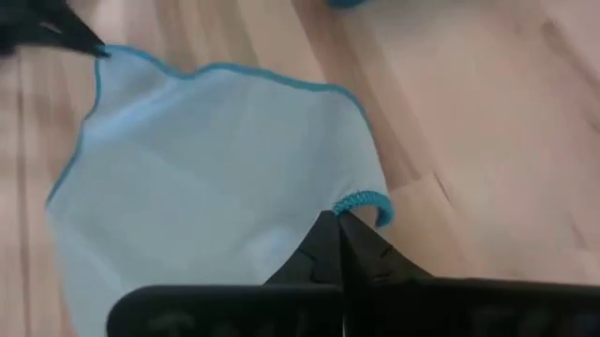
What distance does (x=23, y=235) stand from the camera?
322mm

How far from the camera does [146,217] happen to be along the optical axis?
0.252 meters

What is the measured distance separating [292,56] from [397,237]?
0.148 metres

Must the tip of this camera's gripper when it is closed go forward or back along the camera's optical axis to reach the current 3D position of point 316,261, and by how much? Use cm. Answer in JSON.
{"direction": "back", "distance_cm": 4.1}

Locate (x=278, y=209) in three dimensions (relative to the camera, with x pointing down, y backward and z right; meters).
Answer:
(0.026, -0.208, -0.015)

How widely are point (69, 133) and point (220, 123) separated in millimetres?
204

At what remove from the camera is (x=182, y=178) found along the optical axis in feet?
0.802

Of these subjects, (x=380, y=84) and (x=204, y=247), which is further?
(x=204, y=247)

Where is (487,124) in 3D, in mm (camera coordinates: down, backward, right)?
(-26, -170, 104)

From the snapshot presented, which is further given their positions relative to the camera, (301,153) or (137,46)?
(137,46)

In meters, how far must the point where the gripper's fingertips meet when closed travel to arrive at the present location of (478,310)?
0.074

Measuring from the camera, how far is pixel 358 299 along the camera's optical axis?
72 millimetres

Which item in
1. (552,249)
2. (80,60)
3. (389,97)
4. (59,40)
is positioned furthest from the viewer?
(80,60)

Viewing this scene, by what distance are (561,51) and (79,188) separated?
385mm

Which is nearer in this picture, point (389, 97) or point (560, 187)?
point (560, 187)

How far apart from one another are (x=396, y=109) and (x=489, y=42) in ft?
0.212

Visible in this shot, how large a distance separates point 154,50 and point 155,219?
164 mm

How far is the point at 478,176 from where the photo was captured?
0.548 ft

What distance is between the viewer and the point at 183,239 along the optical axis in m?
0.234

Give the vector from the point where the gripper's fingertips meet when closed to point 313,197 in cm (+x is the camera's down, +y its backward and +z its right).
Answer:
(-0.1, -9.0, -0.3)

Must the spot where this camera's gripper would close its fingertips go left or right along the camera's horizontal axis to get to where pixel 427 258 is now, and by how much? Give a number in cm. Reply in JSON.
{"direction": "right", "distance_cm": 6.0}

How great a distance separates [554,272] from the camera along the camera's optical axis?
14.7 cm

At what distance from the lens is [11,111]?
1.239 ft

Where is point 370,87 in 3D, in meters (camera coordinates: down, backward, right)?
(-0.055, -0.200, 0.045)

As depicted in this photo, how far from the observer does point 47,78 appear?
0.360 metres

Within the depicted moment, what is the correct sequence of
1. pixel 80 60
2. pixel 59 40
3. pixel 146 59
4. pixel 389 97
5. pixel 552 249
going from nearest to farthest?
pixel 552 249 < pixel 389 97 < pixel 59 40 < pixel 146 59 < pixel 80 60

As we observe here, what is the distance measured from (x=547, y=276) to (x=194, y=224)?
220mm
